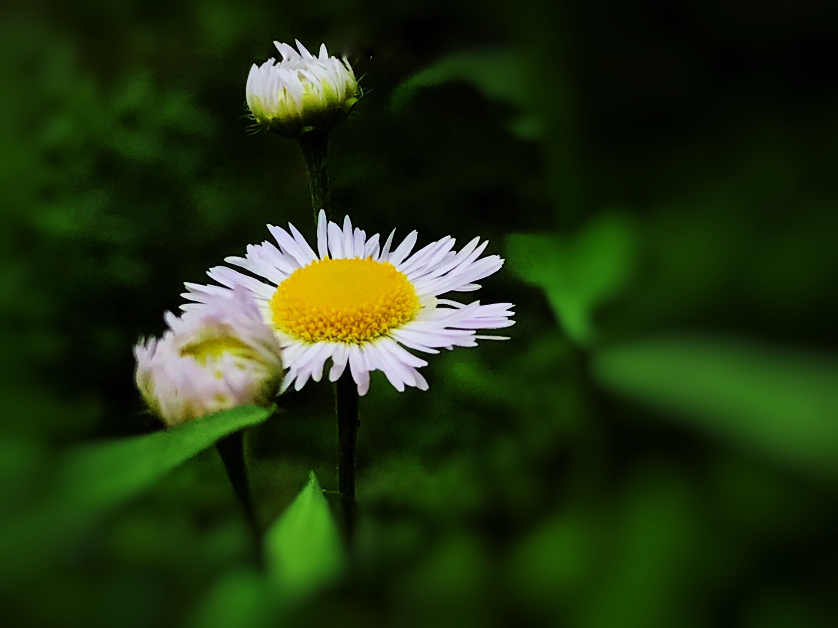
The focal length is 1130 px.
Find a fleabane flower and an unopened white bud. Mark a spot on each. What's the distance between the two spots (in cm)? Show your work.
Fleabane flower: pixel (360, 301), depth ≈ 7.2 cm
Unopened white bud: pixel (209, 361), depth ≈ 5.6 cm
Offset in the image plane ≈ 0.7 cm
Depth offset = 7.2 − 5.6 = 1.6 cm
Distance = √(offset in the image plane² + depth offset²) = √(0.7² + 1.6²) = 1.7 cm
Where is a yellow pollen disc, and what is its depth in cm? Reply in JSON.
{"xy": [343, 301], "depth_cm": 7.2}
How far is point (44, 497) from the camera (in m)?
0.036
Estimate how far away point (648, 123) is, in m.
0.036
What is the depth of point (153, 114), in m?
0.068
